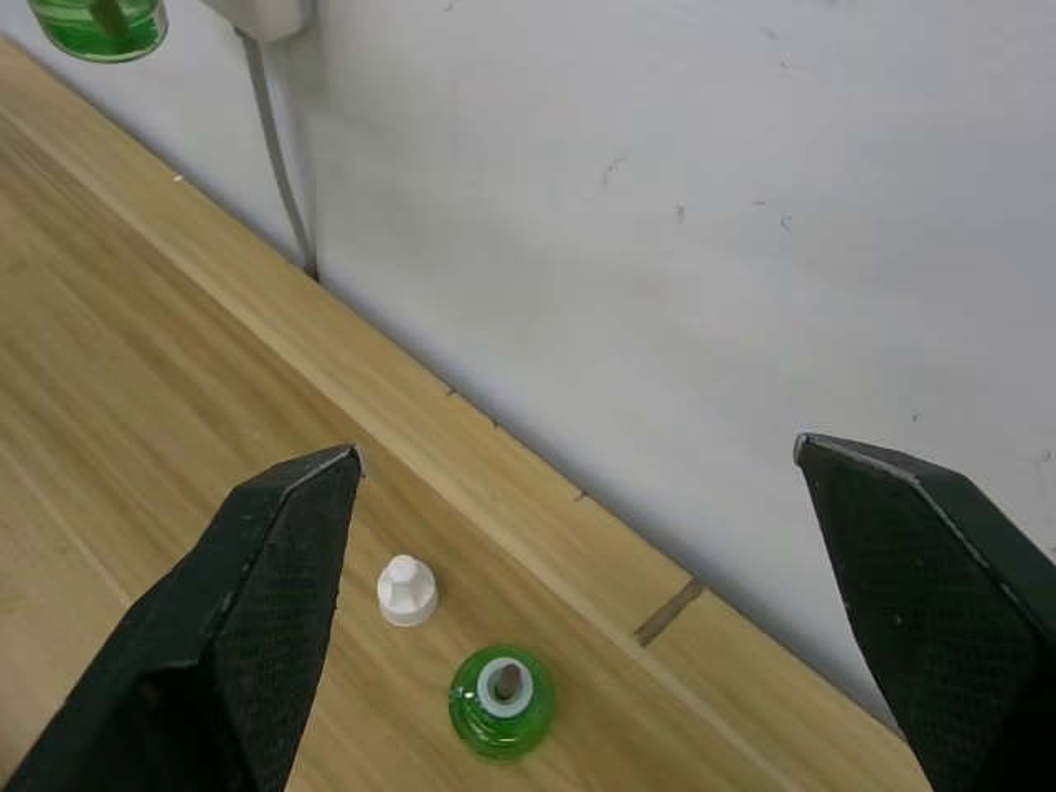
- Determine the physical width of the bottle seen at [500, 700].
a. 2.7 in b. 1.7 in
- b
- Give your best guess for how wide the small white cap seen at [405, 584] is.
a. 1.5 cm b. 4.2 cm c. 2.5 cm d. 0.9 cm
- c
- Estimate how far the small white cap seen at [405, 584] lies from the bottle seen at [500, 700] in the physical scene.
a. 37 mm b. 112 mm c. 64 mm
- c
